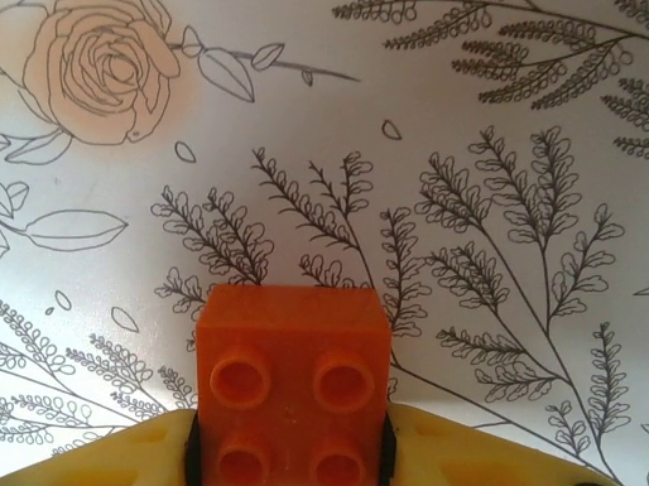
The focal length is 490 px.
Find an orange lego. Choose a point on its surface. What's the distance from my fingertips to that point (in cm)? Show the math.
Where the fingertips would meet: pixel (289, 433), depth ~ 9.3 cm
Orange lego: pixel (292, 360), depth ~ 8.0 cm
Ahead = object depth - fingertip depth = 8.0 - 9.3 = -1.3 cm
Right of the fingertips ~ 0.0 cm
Down from the fingertips ~ -1.7 cm
Distance = sqrt(ahead**2 + right**2 + down**2) = sqrt((-1.3)**2 + 0.0**2 + (-1.7)**2) = 2.1 cm
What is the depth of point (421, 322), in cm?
9.7
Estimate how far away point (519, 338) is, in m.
0.10
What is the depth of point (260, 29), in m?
0.08
